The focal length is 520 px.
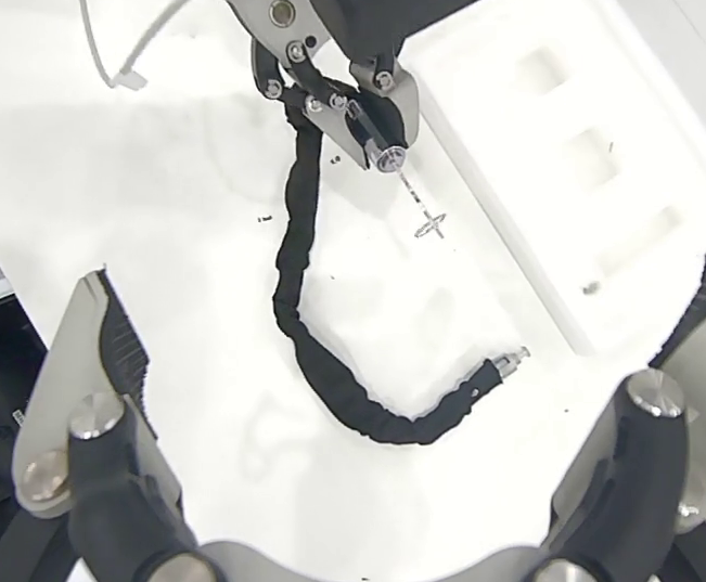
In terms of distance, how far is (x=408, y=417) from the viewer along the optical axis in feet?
1.491

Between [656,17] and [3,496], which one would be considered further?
[656,17]

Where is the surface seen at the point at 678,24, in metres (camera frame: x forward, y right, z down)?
(1.101, 0.765, -0.630)

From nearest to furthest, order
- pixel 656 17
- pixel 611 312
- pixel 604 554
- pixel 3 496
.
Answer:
pixel 604 554 → pixel 611 312 → pixel 3 496 → pixel 656 17

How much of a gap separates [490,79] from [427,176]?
0.102 metres

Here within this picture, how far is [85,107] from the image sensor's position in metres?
0.457

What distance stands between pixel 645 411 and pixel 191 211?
43.5cm

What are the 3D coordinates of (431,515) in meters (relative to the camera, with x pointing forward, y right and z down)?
(0.459, 0.064, 0.192)

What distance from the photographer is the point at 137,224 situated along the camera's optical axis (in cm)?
45.8

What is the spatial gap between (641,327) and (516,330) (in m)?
0.107

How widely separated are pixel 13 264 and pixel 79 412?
440 mm

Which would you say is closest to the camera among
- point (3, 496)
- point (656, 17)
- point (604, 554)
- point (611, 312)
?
point (604, 554)

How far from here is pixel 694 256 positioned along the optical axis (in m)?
0.439

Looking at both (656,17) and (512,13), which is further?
(656,17)

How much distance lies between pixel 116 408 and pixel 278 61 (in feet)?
0.702

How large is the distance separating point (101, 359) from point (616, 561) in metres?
0.092

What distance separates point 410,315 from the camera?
464 mm

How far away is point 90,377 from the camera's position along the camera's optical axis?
0.099 meters

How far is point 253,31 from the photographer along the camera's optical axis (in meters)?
0.238

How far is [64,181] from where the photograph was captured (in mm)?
456

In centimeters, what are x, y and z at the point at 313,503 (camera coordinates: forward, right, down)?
(45.6, -3.6, 17.8)

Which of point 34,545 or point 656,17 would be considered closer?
point 34,545

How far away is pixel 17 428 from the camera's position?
2.582 ft
